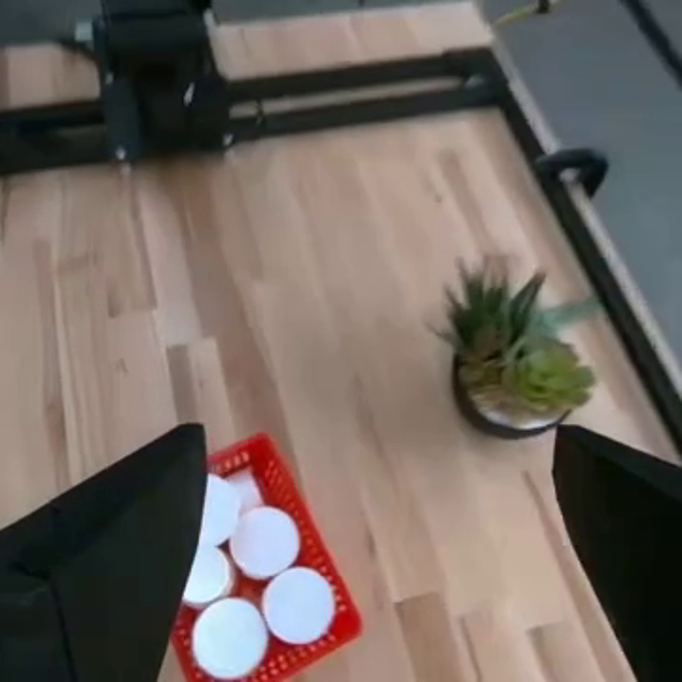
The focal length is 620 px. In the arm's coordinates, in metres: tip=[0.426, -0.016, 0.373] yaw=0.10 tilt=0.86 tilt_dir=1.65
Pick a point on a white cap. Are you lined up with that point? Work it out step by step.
White cap: at (230, 641)
Spot straight below the gripper: (333, 614)
Offset right in the picture ≈ -0.064 m
Offset up in the picture ≈ -0.016 m
Picture right, in the arm's axes = (cos(yaw), sin(yaw)) = (cos(0.10), sin(0.10)) = (0.995, 0.100)
Picture up, in the arm's axes = (-sin(yaw), cos(yaw)) = (-0.100, 0.995)
Move = offset right × picture right + offset up × picture up = -0.064 × (0.995, 0.100) + (-0.016) × (-0.100, 0.995) = (-0.062, -0.022) m
New position = tip + move = (0.426, -0.016) + (-0.062, -0.022) = (0.364, -0.038) m
Length of the move = √((-0.062)² + (-0.022)²) = 0.066 m
Lined up (within 0.02 m)? 0.066 ≥ 0.02, so no
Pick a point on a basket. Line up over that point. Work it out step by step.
Basket: at (254, 453)
Spot straight below the gripper: (333, 614)
Offset right in the picture ≈ -0.057 m
Offset up in the picture ≈ 0.110 m
Picture right, in the arm's axes = (cos(yaw), sin(yaw)) = (cos(0.10), sin(0.10)) = (0.995, 0.100)
Picture up, in the arm's axes = (-sin(yaw), cos(yaw)) = (-0.100, 0.995)
Move = offset right × picture right + offset up × picture up = -0.057 × (0.995, 0.100) + 0.110 × (-0.100, 0.995) = (-0.068, 0.104) m
New position = tip + move = (0.426, -0.016) + (-0.068, 0.104) = (0.358, 0.088) m
Length of the move = √((-0.068)² + 0.104²) = 0.124 m
Lined up before the move (within 0.02 m)? 0.124 ≥ 0.02, so no
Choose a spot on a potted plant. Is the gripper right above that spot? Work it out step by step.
Potted plant: at (520, 376)
Spot straight below the gripper: (333, 614)
Offset right in the picture ≈ 0.141 m
Offset up in the picture ≈ 0.168 m
Picture right, in the arm's axes = (cos(yaw), sin(yaw)) = (cos(0.10), sin(0.10)) = (0.995, 0.100)
Picture up, in the arm's axes = (-sin(yaw), cos(yaw)) = (-0.100, 0.995)
Move = offset right × picture right + offset up × picture up = 0.141 × (0.995, 0.100) + 0.168 × (-0.100, 0.995) = (0.123, 0.181) m
New position = tip + move = (0.426, -0.016) + (0.123, 0.181) = (0.549, 0.165) m
Length of the move = √(0.123² + 0.181²) = 0.219 m
Lined up (within 0.02 m)? 0.219 ≥ 0.02, so no
